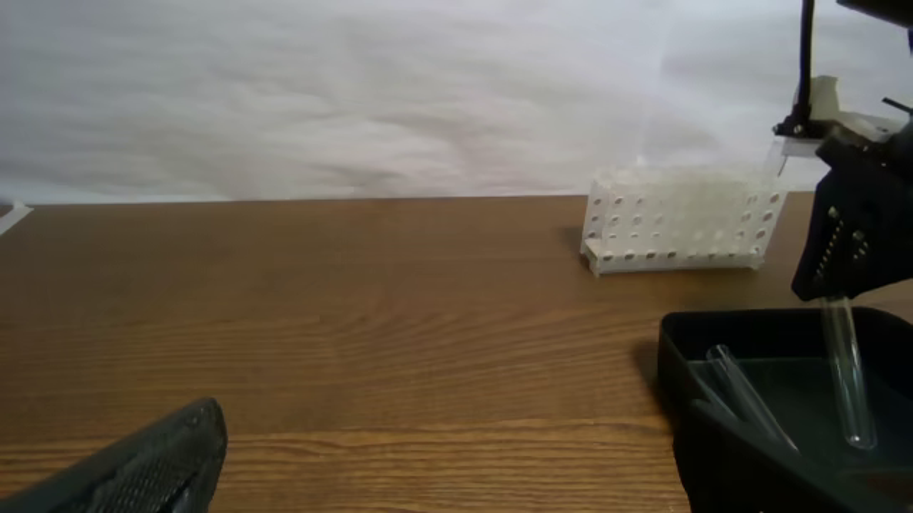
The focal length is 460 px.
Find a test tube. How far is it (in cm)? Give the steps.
Pixel: (858, 425)
Opposite edges: (831, 296), (861, 447)
Span in the image = sqrt((861 - 831)**2 + (447 - 296)**2) = 154 px
Real span ~ 9.7 cm
Depth = focal length * real span / span in the image = 460 * 9.7 / 154 = 29.0 cm
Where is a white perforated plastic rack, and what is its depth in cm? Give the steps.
Pixel: (682, 218)
Opposite edges: (586, 222), (778, 217)
Span in the image = sqrt((778 - 586)**2 + (222 - 217)**2) = 192 px
Real span ~ 18.9 cm
Depth = focal length * real span / span in the image = 460 * 18.9 / 192 = 45.3 cm
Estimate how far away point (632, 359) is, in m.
0.360
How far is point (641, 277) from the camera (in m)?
0.464
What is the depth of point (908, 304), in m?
0.424
